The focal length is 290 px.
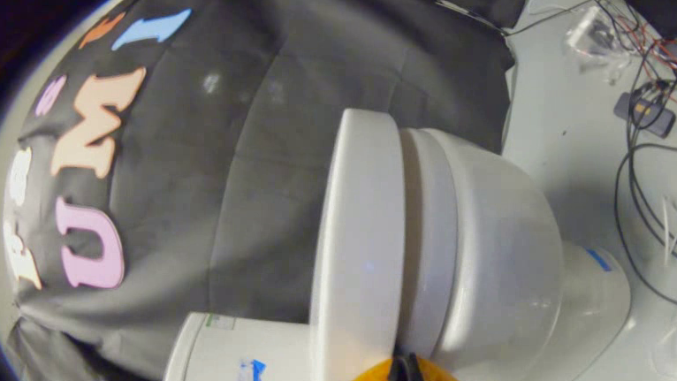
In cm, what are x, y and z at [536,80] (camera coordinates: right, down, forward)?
(46.5, -36.2, 57.4)

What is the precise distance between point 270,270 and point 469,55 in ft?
2.808

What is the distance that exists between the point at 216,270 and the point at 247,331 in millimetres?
265

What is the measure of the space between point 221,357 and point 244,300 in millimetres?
304

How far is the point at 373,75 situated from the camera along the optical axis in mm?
696

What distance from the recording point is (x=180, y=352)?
0.381m

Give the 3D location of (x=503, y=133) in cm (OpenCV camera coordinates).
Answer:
(42.4, -19.7, 68.0)

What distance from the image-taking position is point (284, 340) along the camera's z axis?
1.499 feet

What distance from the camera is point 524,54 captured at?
0.639 meters

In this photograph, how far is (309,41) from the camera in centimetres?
69.6

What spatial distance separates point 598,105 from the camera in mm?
365

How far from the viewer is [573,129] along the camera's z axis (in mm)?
430

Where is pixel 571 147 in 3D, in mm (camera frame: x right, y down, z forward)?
(433, -127, 428)

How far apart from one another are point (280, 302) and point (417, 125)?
624 millimetres

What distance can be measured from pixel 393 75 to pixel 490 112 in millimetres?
277

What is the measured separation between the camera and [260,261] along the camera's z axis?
27.48 inches

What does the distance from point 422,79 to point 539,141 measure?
13.38 inches

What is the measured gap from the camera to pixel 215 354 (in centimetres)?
39.8
